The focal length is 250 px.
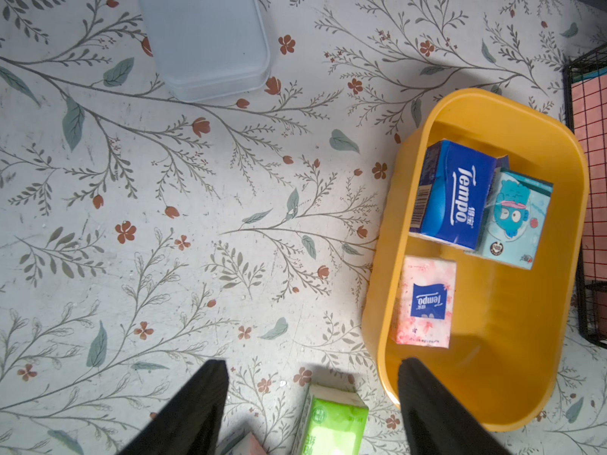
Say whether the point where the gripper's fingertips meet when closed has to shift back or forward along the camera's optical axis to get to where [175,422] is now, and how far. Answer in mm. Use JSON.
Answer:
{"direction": "back", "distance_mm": 30}

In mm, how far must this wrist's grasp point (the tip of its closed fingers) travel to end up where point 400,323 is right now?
155

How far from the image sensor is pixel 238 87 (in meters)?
0.220

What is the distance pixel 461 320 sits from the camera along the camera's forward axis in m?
0.261

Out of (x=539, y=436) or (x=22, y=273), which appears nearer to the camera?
(x=22, y=273)

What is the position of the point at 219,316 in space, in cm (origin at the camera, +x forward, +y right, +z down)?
(22.8, -7.5, 7.4)

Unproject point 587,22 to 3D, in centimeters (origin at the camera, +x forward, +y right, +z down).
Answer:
(29.7, 34.0, -23.0)

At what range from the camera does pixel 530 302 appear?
23.0cm

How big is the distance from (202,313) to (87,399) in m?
0.109

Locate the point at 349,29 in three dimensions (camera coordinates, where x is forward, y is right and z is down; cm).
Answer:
(24.9, 4.5, -18.2)

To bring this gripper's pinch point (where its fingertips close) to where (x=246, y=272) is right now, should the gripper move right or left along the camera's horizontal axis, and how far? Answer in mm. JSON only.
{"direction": "left", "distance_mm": 53}

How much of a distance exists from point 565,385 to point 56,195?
1.775 feet

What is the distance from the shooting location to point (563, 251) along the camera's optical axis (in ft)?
0.701

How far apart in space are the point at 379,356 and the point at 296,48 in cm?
25.9

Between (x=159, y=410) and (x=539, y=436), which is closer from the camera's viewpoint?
(x=159, y=410)

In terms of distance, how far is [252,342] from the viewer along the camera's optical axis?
23.3cm

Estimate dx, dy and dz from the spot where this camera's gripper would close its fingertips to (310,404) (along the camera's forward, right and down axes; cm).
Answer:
(12.5, 0.4, 9.3)

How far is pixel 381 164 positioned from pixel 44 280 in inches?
12.00

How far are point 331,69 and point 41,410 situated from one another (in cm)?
36.7

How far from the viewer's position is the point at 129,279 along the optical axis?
217mm

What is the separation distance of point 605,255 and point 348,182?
11.19 inches

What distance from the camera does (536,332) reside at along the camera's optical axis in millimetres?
219

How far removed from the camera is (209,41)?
200 mm

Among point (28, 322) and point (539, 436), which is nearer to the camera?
point (28, 322)

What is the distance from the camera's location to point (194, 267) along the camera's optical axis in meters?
0.225
